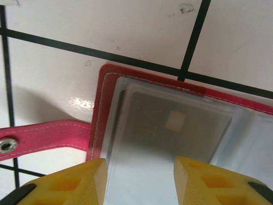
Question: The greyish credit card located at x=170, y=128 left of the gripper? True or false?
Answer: False

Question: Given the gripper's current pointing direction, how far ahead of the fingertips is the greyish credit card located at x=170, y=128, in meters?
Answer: 0.009

